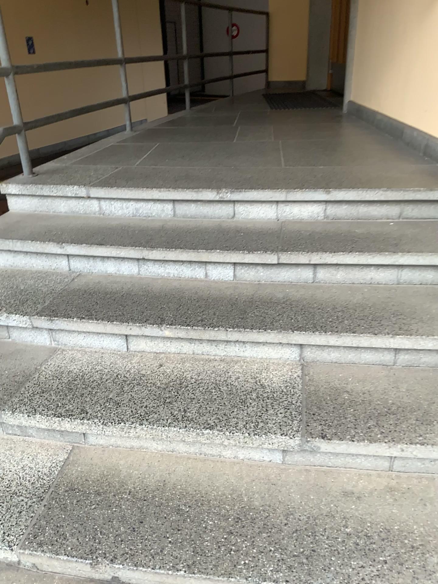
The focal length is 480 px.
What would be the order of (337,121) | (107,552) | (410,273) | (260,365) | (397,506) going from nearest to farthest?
(107,552)
(397,506)
(260,365)
(410,273)
(337,121)

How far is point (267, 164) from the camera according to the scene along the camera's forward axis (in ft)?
7.82

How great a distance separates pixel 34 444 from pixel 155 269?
0.78 m

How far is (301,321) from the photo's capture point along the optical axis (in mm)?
1613

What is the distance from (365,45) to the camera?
11.2 feet

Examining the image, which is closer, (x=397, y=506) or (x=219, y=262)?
(x=397, y=506)

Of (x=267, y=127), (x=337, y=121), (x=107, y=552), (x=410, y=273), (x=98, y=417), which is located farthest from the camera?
(x=337, y=121)

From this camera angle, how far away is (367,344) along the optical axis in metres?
1.56

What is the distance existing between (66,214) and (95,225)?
21 cm

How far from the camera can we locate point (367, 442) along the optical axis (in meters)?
1.33

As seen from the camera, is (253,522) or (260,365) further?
(260,365)

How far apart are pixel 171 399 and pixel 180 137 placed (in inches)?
92.1

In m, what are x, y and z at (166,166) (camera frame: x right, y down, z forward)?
(-0.26, -0.60, 2.44)

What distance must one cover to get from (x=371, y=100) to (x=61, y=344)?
104 inches

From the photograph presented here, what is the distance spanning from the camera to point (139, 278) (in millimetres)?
1920

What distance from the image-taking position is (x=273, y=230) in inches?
74.2

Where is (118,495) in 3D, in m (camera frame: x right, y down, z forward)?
(-0.28, 0.58, 1.34)

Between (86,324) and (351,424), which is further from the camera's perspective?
(86,324)

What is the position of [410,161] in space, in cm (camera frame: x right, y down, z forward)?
(95, -61, 240)

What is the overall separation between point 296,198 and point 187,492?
1220 mm

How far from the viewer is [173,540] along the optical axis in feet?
3.96

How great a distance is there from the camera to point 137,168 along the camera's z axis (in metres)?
2.46

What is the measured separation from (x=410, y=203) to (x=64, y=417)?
1554mm
